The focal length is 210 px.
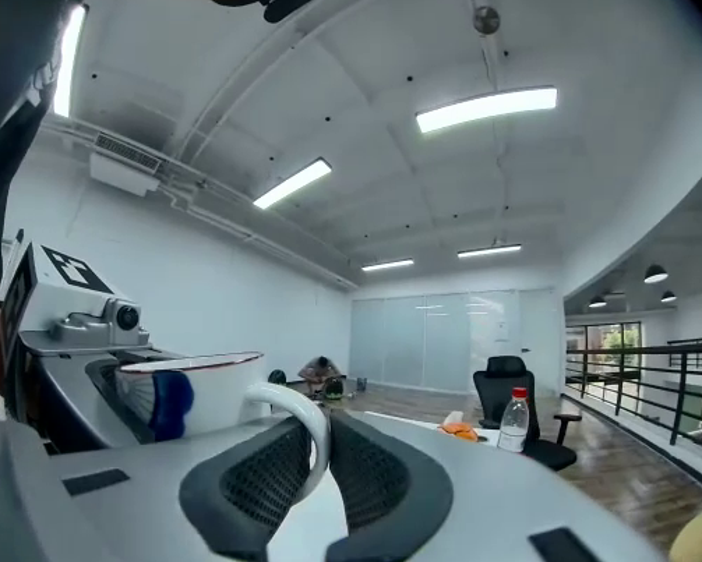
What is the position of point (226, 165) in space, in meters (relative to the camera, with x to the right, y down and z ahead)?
(-1.944, -1.957, 2.908)

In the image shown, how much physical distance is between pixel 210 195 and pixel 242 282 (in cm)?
164.1

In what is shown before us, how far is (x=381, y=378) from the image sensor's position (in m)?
5.070

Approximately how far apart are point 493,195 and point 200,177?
15.737 ft

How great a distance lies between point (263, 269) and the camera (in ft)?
13.452

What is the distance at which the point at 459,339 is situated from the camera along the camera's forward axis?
4504mm

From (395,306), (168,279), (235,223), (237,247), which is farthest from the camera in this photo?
(395,306)

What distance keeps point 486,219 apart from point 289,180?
13.428ft

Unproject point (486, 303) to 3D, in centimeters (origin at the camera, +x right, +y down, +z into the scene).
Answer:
(310.2, 44.0, 448.0)

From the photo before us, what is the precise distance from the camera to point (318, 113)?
90.61 inches

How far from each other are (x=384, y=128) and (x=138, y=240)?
150.38 inches

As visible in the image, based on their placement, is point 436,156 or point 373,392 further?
point 373,392

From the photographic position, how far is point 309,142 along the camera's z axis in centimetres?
273.4

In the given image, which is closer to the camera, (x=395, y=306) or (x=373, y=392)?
(x=373, y=392)

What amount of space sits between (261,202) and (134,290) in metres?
2.256

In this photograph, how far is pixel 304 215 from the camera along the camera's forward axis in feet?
14.891

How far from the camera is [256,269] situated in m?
3.949

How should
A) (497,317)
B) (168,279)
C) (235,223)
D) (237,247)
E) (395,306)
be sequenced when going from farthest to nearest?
(395,306) → (497,317) → (237,247) → (235,223) → (168,279)

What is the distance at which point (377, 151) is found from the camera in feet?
9.578

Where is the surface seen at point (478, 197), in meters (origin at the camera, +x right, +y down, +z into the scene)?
(2.372, -1.583, 3.642)

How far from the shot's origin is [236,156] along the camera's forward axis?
9.150 feet

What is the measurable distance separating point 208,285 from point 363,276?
4.325 m
